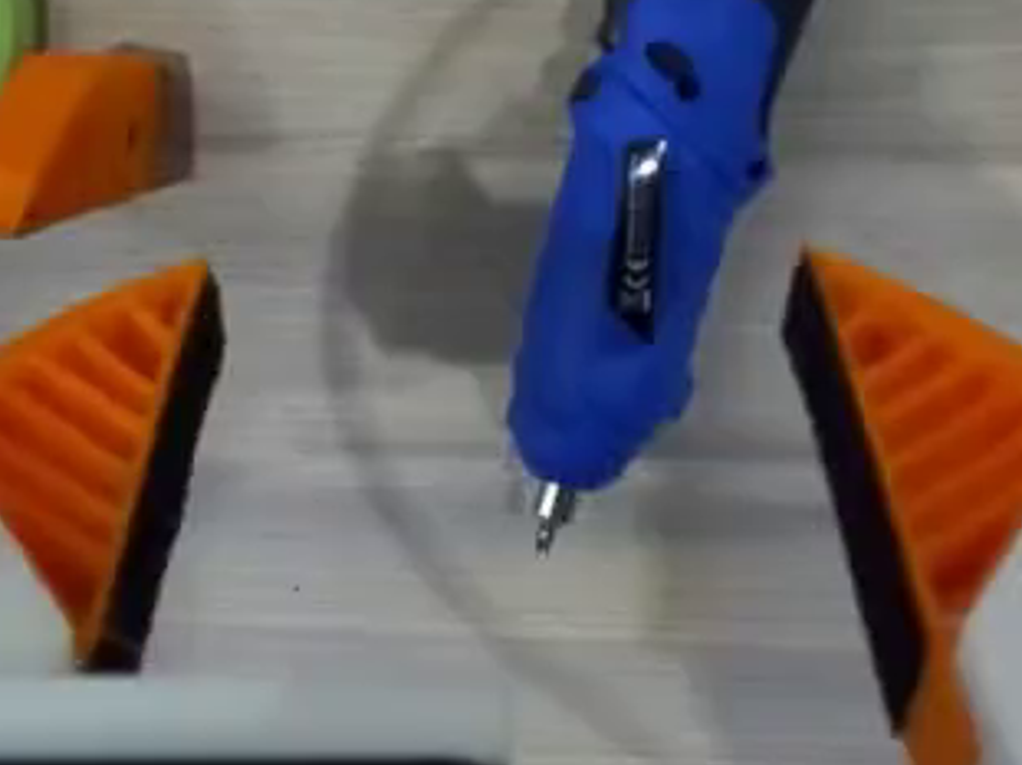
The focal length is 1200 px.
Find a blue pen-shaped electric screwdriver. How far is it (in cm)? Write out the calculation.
Location: (672, 123)
Endpoints: (570, 109), (768, 157)
Size in pixels = sqrt((768 - 570)**2 + (157 - 109)**2) = 204 px
Actual size ~ 5.2 cm
Distance = focal length * actual size / size in pixels = 1200 * 5.2 / 204 = 30.6 cm
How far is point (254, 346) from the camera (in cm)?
35.9
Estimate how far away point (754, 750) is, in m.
0.37
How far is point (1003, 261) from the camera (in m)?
0.34
